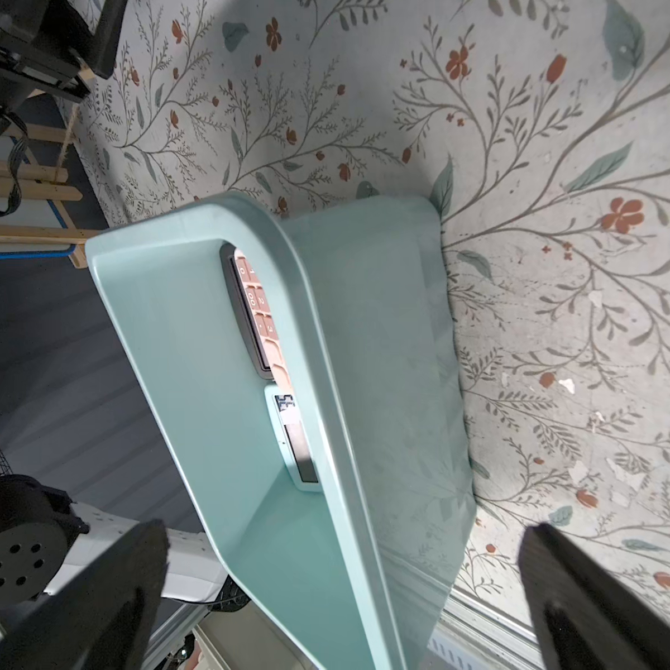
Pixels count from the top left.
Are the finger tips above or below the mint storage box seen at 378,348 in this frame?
below
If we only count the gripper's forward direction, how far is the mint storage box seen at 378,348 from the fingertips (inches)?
3.3 inches
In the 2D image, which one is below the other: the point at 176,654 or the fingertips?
the point at 176,654
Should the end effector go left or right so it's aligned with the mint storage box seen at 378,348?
right
